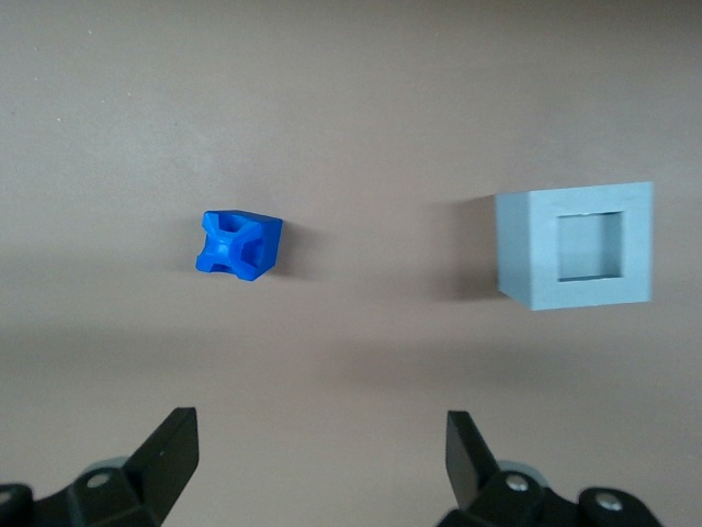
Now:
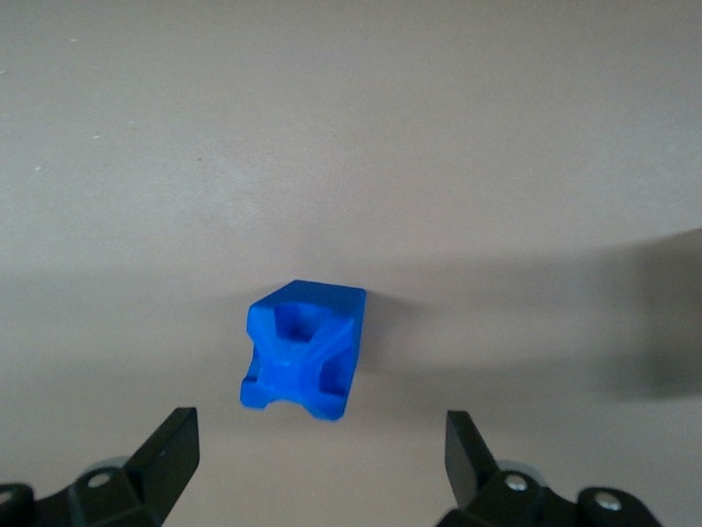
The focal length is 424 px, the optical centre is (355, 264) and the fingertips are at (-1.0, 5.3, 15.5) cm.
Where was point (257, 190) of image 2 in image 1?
[214, 148]
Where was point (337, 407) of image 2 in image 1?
[252, 273]
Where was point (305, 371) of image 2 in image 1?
[233, 248]
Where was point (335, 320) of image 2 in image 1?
[253, 223]
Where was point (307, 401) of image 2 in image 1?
[234, 266]
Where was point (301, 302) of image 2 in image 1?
[235, 214]
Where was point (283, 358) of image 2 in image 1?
[221, 239]
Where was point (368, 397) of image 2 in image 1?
[280, 297]
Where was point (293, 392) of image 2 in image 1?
[226, 259]
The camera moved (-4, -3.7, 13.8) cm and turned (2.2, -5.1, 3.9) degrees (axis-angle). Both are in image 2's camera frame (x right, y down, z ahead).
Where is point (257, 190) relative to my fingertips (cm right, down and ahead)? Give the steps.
Match in image 1: (214, 148)
Lens distortion: small
With the camera's turn undone = (214, 148) rotated by (-2.2, 5.1, -3.9) degrees = (249, 176)
Disparity in y = 176 − 190 = -14 px
Pixels from centre = 176 − 264 = -88 px
Depth = (focal length × move down − pixels from centre × move ahead) / disparity = (424 × (-3.7) − (-88) × 13.8) / (-14) = (-1568.8 − (-1214.4)) / (-14) = -354.4 / (-14) = 25.3 cm
Right of the camera = (x − centre x) × depth / focal length = (257 − 355) × 25.3 / 424 = -5.8 cm
Down from the camera = (y − centre y) × depth / focal length = (190 − 264) × 25.3 / 424 = -4.4 cm
Offset = (right, down, depth) − fingertips = (-5.8, -4.4, 25.3) − (-1.0, 5.3, 15.5) = (-4.8, -9.7, 9.8) cm
Between the fingers? no
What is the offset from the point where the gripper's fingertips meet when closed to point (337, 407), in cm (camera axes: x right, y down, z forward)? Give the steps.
Match in image 1: (252, 273)
Lens distortion: small
With the camera's turn undone = (252, 273) rotated by (-2.2, 5.1, -3.9) degrees = (292, 295)
Disparity in y = 295 − 407 = -112 px
Pixels from centre = 295 − 264 = 31 px
Depth = (focal length × move down − pixels from centre × move ahead) / disparity = (424 × (-3.7) − 31 × 13.8) / (-112) = (-1568.8 − 427.8) / (-112) = -1996.6 / (-112) = 17.8 cm
Right of the camera = (x − centre x) × depth / focal length = (337 − 355) × 17.8 / 424 = -0.8 cm
Down from the camera = (y − centre y) × depth / focal length = (407 − 264) × 17.8 / 424 = 6.0 cm
Offset = (right, down, depth) − fingertips = (-0.8, 6.0, 17.8) − (-1.0, 5.3, 15.5) = (0.2, 0.7, 2.3) cm
Between the fingers? no
